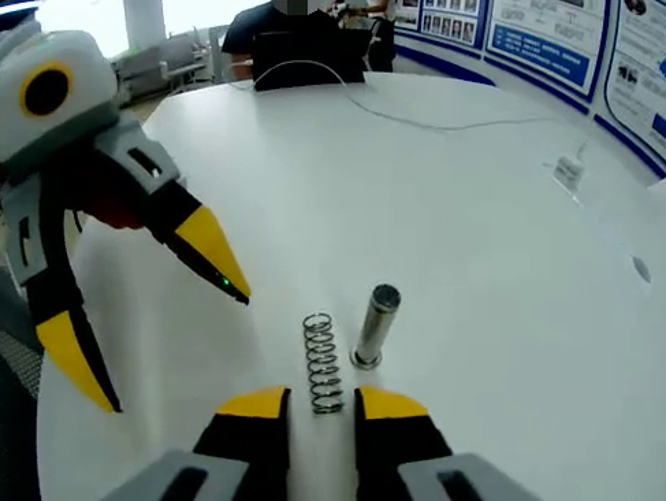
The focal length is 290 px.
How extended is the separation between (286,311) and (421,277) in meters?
0.091

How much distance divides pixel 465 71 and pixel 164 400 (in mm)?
3294

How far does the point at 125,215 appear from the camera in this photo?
0.132 meters

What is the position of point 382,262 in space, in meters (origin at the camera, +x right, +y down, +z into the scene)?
(0.033, 0.008, 0.194)

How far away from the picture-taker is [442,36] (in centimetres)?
242.5

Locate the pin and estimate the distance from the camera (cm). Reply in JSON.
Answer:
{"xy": [376, 323], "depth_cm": 11.0}

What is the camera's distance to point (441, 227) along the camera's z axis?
22.1cm

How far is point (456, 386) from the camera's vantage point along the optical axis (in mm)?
134

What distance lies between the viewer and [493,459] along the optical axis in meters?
0.103

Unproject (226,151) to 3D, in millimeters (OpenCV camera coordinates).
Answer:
(-123, -115, 304)

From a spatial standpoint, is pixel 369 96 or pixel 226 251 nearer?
pixel 226 251

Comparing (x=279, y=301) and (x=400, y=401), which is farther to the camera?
(x=279, y=301)

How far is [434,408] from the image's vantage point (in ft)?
0.414

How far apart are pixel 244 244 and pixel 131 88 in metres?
4.713

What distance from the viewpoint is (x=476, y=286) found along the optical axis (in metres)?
0.181

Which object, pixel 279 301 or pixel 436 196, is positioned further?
pixel 436 196

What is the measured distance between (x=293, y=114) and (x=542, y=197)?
35.2cm

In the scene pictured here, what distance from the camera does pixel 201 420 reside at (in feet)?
0.380
